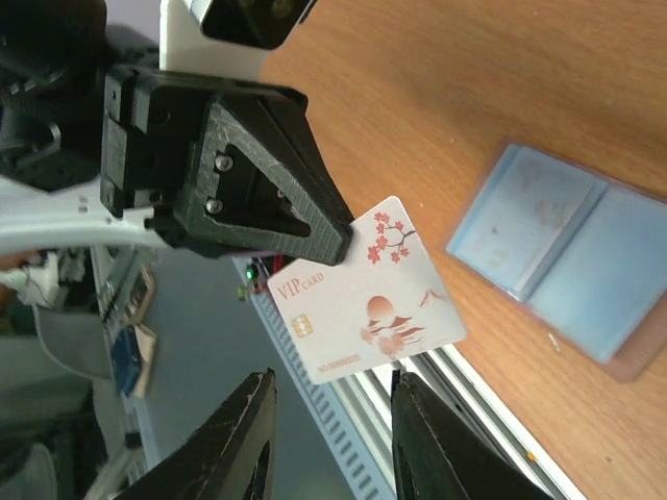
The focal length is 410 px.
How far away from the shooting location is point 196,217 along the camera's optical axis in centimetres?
18.3

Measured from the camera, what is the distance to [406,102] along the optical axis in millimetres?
392

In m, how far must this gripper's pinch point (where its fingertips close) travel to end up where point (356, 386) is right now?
0.306

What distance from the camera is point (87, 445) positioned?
10.334 ft

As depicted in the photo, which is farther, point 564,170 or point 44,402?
point 44,402

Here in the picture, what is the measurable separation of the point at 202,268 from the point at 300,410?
290mm

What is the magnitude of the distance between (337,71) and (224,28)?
342 millimetres

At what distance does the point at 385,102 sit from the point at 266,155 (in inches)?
11.39

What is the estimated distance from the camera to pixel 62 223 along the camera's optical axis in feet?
1.226

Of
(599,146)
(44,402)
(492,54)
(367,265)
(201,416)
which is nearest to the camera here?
(367,265)

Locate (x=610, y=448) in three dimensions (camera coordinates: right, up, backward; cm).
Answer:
(16.7, -12.0, -24.1)

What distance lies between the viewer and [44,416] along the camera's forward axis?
9.445 feet

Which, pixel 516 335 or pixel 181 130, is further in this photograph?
pixel 516 335

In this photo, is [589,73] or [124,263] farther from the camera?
[124,263]

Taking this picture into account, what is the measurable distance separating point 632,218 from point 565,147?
0.070 metres

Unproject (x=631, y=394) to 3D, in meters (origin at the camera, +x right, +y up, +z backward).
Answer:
(0.176, -0.087, -0.238)

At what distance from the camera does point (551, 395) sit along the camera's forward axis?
0.876 feet

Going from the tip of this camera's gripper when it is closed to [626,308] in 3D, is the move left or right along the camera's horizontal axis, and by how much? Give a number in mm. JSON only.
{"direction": "right", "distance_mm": 167}

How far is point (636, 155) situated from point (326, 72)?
34.0 centimetres

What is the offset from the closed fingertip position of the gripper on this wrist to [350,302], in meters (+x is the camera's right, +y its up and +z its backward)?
(0.007, 0.012, -0.067)

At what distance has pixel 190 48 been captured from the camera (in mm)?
168

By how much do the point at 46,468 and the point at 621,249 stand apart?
1571 mm

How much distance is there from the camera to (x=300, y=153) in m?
0.170

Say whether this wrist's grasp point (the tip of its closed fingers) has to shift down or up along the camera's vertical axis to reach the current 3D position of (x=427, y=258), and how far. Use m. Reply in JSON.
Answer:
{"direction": "up", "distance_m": 0.030}

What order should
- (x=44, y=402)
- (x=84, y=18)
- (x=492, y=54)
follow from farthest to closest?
(x=44, y=402) → (x=492, y=54) → (x=84, y=18)

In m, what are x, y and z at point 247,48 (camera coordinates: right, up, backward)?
(-0.037, 0.088, -0.181)

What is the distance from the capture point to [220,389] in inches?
21.51
